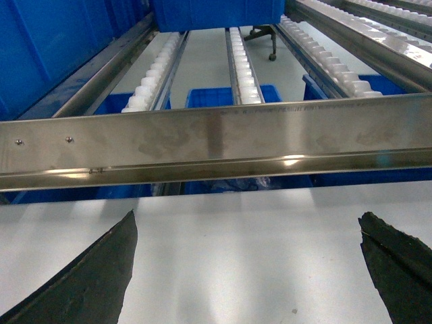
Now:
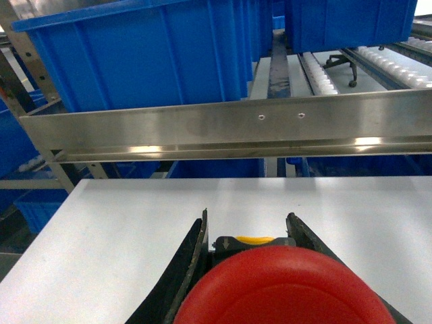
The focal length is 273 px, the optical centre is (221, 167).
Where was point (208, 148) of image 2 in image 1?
out of view
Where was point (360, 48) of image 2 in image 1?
[232, 29]
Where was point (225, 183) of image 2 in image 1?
[36, 210]
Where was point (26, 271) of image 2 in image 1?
out of view
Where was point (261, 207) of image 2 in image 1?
[66, 244]
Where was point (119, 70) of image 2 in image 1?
out of view
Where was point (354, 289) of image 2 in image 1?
on the gripper
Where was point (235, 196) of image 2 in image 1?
[42, 229]
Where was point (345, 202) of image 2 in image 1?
[165, 231]
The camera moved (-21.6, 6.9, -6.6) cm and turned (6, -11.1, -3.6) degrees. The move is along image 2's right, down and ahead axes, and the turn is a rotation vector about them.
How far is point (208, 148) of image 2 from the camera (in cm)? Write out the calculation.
In image 1: out of view, so can't triangulate
Estimated depth ≈ 44.8 cm
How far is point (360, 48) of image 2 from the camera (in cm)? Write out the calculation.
In image 1: (232, 29)
Lens distortion: small
With the camera's turn undone = (232, 29) rotated by (-6, 11.1, 3.6) degrees = (292, 62)
Disparity in x = 292 - 360 = -68 px
Pixels from centre = 292 - 221 = 71 px
Depth = (focal length · move right - pixels from centre · move ahead) / disparity = (273 · (-21.6) - 71 · (-6.6)) / (-68) = (-5896.8 - (-468.6)) / (-68) = -5428.2 / (-68) = 79.8 cm
